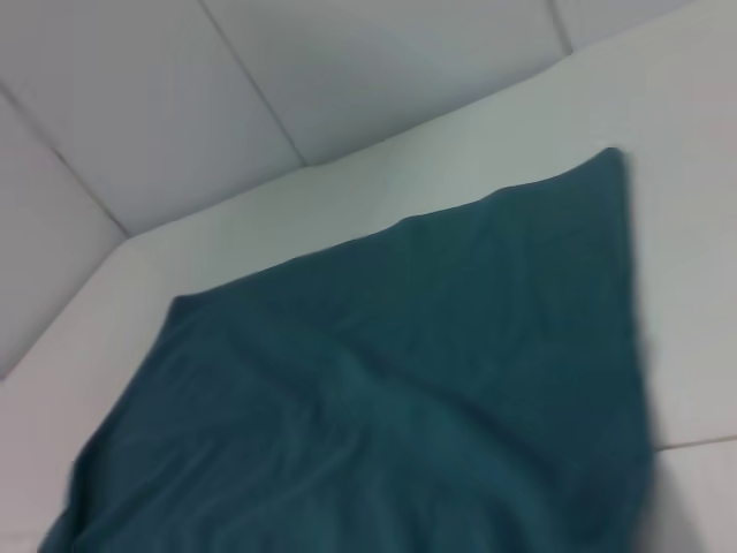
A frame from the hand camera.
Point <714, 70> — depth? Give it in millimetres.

Depth: 642 millimetres.

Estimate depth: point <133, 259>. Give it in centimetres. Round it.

I'd say 109 centimetres.

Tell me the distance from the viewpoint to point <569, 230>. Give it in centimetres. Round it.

56 centimetres.

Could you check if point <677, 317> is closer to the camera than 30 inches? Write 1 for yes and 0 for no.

1

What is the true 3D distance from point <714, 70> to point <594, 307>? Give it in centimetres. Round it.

It comes to 31 centimetres.

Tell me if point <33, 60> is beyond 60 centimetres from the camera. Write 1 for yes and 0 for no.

1

